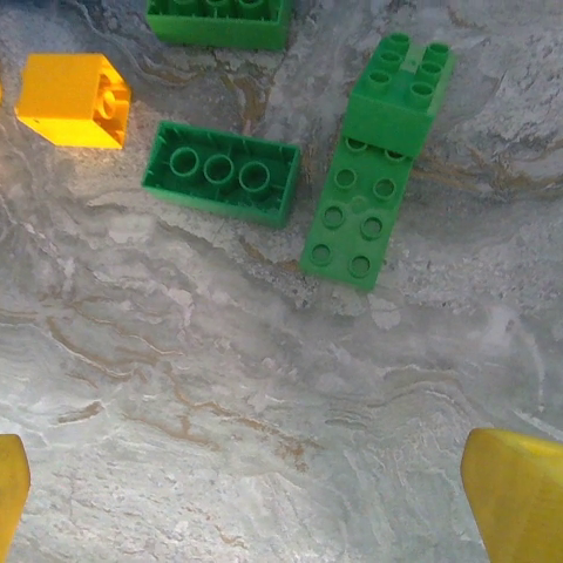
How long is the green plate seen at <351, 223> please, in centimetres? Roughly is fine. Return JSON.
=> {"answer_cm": 6}
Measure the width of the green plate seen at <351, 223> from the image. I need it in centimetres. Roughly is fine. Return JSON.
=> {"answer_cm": 3}
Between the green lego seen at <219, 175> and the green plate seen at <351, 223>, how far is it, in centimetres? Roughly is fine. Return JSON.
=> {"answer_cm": 6}
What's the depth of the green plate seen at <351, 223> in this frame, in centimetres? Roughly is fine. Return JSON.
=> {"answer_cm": 19}
